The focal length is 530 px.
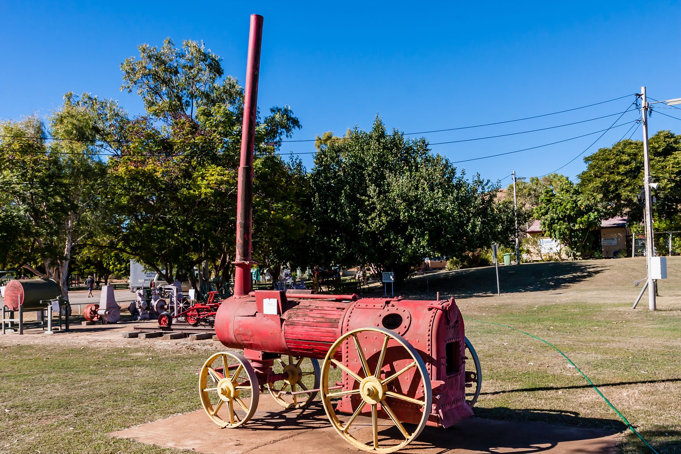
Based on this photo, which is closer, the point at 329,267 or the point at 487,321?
the point at 487,321

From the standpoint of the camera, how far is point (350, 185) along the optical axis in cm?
2986

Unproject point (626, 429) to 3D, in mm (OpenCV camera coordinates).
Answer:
(3205, 2276, 5988)

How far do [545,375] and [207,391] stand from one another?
18.1ft

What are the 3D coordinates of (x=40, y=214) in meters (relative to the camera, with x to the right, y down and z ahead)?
(-11.96, -0.52, 21.30)

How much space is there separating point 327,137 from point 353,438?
189ft

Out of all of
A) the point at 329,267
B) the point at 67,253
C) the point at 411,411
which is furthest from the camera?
the point at 329,267

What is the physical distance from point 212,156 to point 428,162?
12.6m

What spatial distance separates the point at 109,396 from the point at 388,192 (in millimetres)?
22325

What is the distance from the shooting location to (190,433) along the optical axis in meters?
6.29

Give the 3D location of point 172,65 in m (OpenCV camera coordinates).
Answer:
(-9.63, -9.27, 30.59)

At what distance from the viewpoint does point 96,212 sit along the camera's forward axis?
73.4 ft

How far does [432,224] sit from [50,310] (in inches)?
704

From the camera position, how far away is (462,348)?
5.75 meters

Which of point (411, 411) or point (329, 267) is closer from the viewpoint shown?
point (411, 411)

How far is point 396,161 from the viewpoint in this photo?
102ft

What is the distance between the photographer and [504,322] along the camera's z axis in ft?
55.0

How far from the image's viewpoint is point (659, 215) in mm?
41750

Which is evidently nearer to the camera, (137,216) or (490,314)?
(490,314)

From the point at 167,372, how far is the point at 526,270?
30.5 meters

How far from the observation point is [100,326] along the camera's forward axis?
1934cm

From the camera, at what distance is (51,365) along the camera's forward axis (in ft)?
36.8

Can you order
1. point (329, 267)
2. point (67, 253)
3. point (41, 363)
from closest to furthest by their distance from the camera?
point (41, 363), point (67, 253), point (329, 267)
